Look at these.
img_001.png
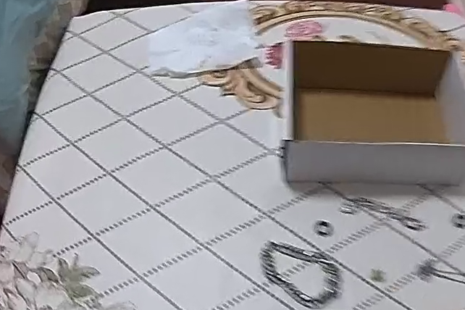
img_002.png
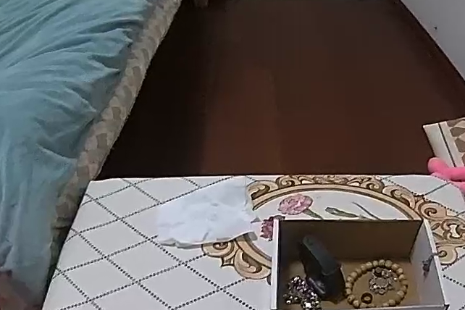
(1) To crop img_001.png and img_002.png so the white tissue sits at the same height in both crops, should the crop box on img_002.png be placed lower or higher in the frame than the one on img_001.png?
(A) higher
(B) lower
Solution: B
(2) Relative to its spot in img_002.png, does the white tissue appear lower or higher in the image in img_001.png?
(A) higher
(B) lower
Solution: A
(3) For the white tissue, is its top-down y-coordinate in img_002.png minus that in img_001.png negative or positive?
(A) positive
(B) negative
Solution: A
